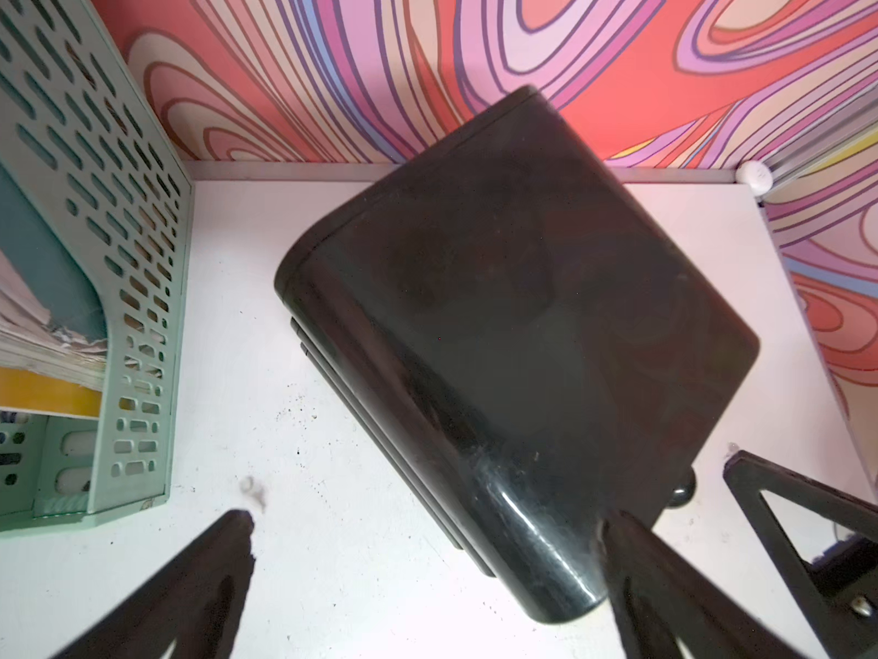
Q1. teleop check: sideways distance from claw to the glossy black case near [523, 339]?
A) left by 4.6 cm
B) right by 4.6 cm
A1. B) right by 4.6 cm

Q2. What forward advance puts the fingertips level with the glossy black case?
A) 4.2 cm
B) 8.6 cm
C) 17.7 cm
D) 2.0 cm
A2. B) 8.6 cm

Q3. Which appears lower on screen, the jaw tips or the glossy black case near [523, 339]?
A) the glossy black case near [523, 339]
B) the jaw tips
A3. B) the jaw tips

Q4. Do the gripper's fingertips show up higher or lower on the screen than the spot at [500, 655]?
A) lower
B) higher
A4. B) higher

